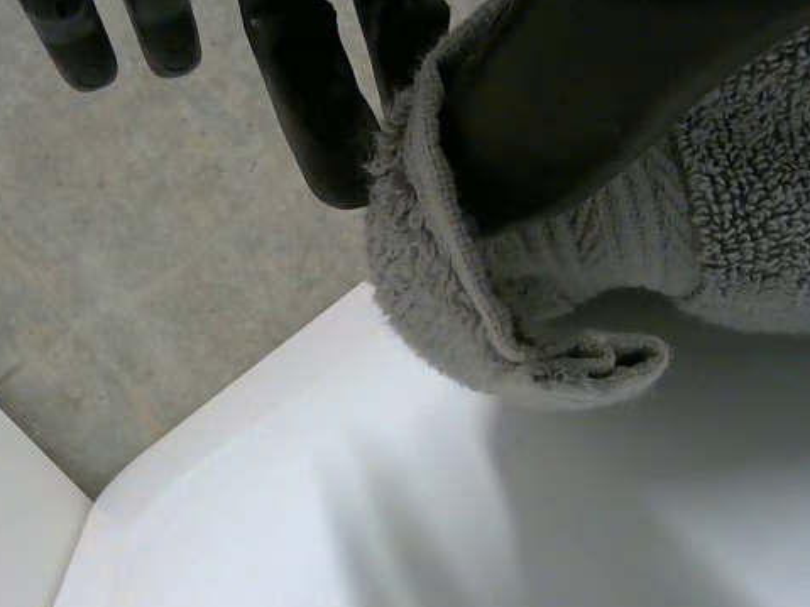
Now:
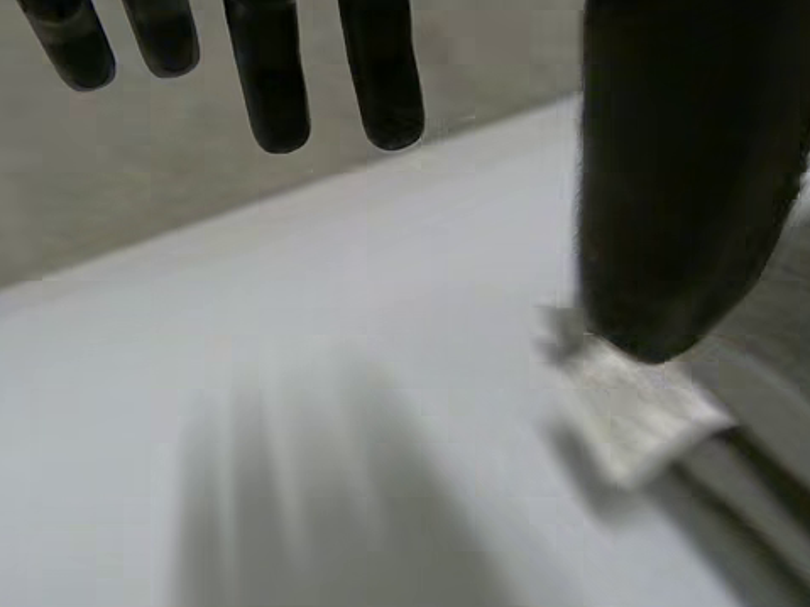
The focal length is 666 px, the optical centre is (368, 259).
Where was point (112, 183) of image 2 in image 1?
[248, 283]
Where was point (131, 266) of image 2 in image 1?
[301, 358]
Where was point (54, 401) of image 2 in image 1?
[327, 515]
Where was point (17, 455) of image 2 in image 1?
[325, 586]
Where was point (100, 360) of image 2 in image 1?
[347, 457]
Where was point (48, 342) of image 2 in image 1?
[269, 458]
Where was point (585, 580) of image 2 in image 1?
out of view
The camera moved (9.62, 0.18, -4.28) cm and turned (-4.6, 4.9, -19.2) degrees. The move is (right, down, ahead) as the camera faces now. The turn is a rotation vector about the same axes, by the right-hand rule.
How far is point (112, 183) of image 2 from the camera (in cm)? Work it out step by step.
In image 1: (248, 283)
Lens distortion: small
With the camera's turn undone = (248, 283) rotated by (4.6, -4.9, 19.2) degrees = (196, 179)
Shift in x = 196 - 112 = 84 px
Pixels from centre = 196 - 368 = -172 px
Depth = (focal length · move right - pixels from centre · move ahead) / shift = (666 · 9.62 - (-172) · (-4.28)) / 84 = (6406.92 - 736.16) / 84 = 5670.76 / 84 = 67.5 cm
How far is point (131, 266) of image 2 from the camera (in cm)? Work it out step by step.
In image 1: (301, 358)
Lens distortion: small
With the camera's turn undone = (301, 358) rotated by (4.6, -4.9, 19.2) degrees = (224, 269)
Shift in x = 224 - 131 = 93 px
Pixels from centre = 224 - 368 = -144 px
Depth = (focal length · move right - pixels from centre · move ahead) / shift = (666 · 9.62 - (-144) · (-4.28)) / 93 = (6406.92 - 616.32) / 93 = 5790.6 / 93 = 62.3 cm
